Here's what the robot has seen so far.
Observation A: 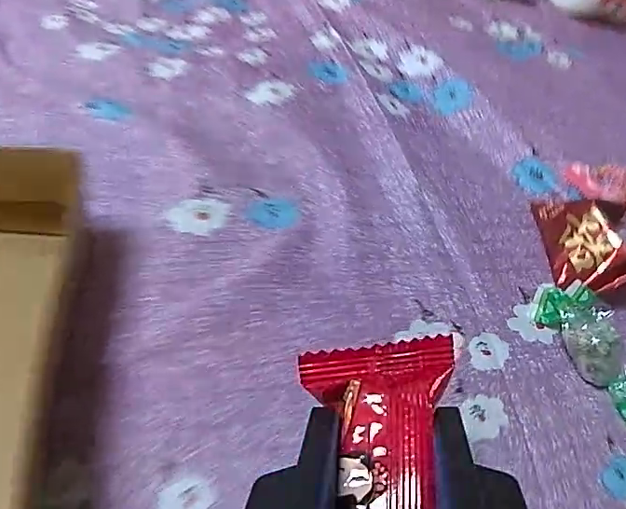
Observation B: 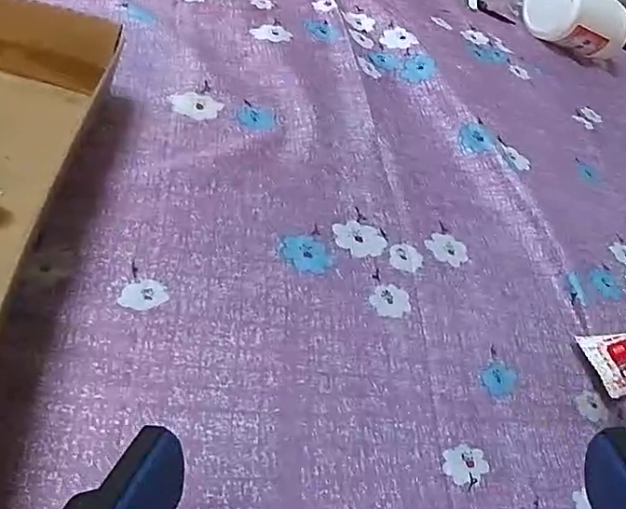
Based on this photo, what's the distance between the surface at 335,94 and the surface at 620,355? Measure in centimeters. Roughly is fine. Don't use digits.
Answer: Twenty-two centimetres.
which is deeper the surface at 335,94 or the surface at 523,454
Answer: The surface at 335,94.
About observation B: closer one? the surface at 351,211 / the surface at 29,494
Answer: The surface at 29,494.
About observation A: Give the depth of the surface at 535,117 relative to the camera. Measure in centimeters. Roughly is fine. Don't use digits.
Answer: Thirty-three centimetres.
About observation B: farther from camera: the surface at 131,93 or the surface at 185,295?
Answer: The surface at 131,93.
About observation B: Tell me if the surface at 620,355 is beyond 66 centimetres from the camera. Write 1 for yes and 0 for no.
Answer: 0
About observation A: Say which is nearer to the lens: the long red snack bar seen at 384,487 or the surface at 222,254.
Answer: The long red snack bar seen at 384,487.
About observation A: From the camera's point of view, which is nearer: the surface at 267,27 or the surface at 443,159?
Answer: The surface at 443,159.
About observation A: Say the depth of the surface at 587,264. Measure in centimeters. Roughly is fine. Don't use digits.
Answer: Twenty-three centimetres.
